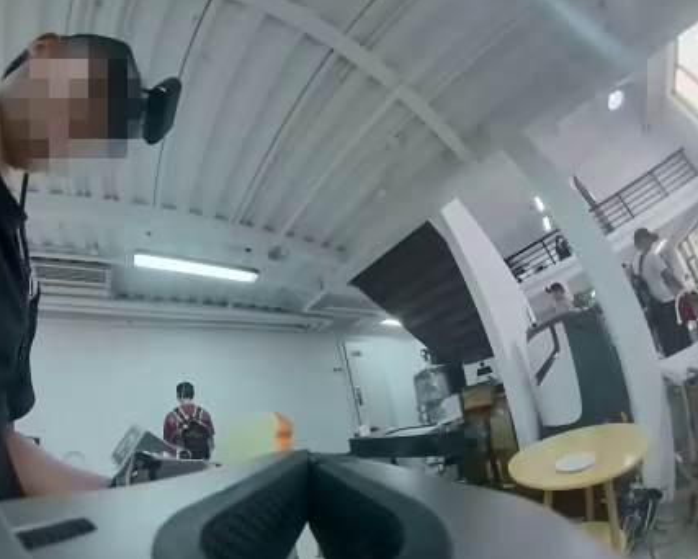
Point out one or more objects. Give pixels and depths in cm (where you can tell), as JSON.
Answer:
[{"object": "round wooden side table", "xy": [581, 456]}, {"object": "bread", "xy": [260, 435], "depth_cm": 20.8}]

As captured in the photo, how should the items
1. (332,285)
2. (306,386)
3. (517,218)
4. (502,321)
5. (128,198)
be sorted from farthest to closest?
(517,218)
(306,386)
(332,285)
(502,321)
(128,198)

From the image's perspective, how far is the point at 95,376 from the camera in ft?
5.761

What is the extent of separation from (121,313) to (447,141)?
364.2 cm

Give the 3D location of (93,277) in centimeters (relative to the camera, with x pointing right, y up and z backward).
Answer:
(-254.6, 16.9, -173.7)

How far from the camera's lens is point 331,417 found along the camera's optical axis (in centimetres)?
348.4

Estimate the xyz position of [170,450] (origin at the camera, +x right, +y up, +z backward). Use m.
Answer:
(-0.234, -0.221, -0.221)

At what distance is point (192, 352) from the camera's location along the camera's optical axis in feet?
8.837

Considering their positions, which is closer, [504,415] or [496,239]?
[504,415]

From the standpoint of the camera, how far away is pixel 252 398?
2.874 metres

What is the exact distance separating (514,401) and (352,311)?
271.9 cm

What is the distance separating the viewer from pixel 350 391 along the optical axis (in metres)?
3.971

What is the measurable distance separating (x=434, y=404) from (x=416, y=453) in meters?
1.564

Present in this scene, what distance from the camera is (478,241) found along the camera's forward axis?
116.15 inches

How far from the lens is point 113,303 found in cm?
207.5

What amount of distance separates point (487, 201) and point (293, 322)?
5052 mm

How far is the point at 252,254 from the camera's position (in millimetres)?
2543

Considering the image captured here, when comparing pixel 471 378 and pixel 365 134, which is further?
pixel 471 378
